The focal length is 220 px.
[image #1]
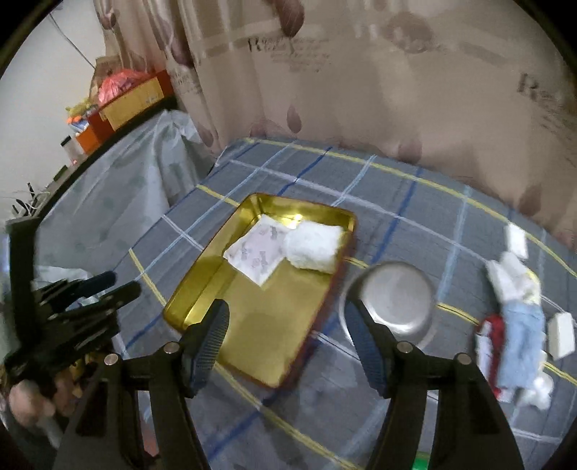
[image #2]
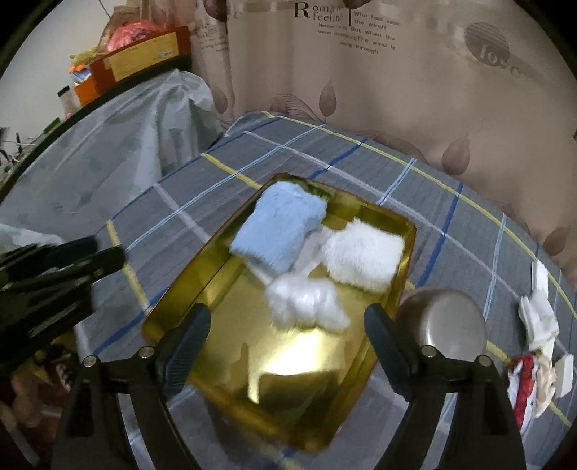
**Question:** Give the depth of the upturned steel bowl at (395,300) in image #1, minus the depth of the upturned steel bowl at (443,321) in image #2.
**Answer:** 5.5 centimetres

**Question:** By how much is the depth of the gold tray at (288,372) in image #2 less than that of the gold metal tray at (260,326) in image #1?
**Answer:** 8.6 centimetres

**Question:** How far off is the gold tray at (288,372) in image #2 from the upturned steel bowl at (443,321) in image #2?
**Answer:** 14.6 centimetres

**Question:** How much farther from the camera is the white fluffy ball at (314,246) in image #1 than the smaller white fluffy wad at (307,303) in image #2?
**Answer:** 8.8 centimetres

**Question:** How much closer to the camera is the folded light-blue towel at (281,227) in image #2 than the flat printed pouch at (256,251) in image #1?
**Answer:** 10.0 centimetres

